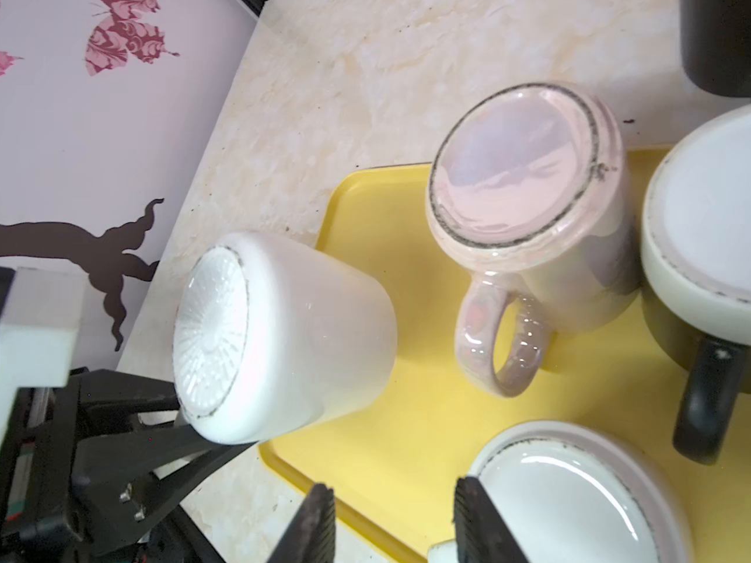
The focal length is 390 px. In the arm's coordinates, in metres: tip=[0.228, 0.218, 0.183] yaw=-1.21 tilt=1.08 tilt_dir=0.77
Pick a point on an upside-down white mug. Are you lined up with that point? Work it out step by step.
Upside-down white mug: at (576, 525)
Where the gripper would land, going straight down: (516, 495)
Gap right in the picture ≈ 0.020 m
Gap up in the picture ≈ -0.009 m
Picture right, in the arm's axes = (cos(yaw), sin(yaw)) = (cos(-1.21), sin(-1.21)) = (0.353, -0.936)
Picture up, in the arm's axes = (-sin(yaw), cos(yaw)) = (0.936, 0.353)
Move = gap right · picture right + gap up · picture up = 0.020 · (0.353, -0.936) + (-0.009) · (0.936, 0.353) = (-0.001, -0.022) m
Goal = tip + move = (0.228, 0.218) + (-0.001, -0.022) = (0.227, 0.196) m
Distance to move = √((-0.001)² + (-0.022)²) = 0.022 m
Lined up (within 0.02 m)? 0.022 ≥ 0.02, so no
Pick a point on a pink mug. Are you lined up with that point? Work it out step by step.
Pink mug: at (520, 175)
Where the gripper would land, going straight down: (516, 495)
Gap right in the picture ≈ 0.034 m
Gap up in the picture ≈ 0.108 m
Picture right, in the arm's axes = (cos(yaw), sin(yaw)) = (cos(-1.21), sin(-1.21)) = (0.353, -0.936)
Picture up, in the arm's axes = (-sin(yaw), cos(yaw)) = (0.936, 0.353)
Move = gap right · picture right + gap up · picture up = 0.034 · (0.353, -0.936) + 0.108 · (0.936, 0.353) = (0.113, 0.006) m
Goal = tip + move = (0.228, 0.218) + (0.113, 0.006) = (0.341, 0.224) m
Distance to move = √(0.113² + 0.006²) = 0.113 m
Lined up (within 0.02 m)? 0.113 ≥ 0.02, so no
